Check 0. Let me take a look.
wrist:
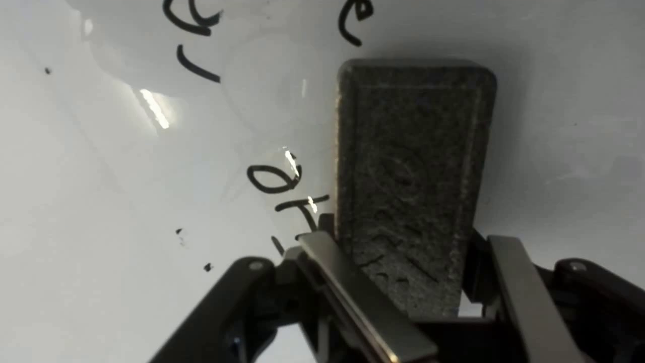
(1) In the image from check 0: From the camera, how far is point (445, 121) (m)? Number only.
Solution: 0.120
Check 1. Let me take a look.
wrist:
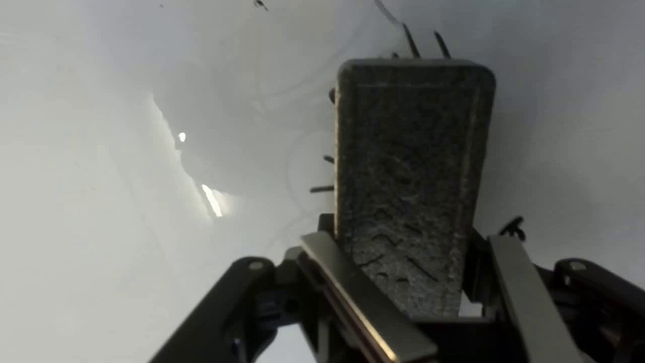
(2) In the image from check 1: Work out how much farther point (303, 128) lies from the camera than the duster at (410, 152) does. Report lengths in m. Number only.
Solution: 0.057
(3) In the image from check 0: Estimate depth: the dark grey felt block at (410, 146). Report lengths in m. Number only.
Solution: 0.124
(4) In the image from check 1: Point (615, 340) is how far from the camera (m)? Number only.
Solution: 0.105
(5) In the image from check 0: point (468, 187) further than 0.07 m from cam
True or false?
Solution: True.
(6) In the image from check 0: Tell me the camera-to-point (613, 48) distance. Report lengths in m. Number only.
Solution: 0.134
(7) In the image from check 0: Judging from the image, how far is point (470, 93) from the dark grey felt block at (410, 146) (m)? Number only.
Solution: 0.025
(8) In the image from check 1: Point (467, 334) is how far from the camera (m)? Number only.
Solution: 0.090
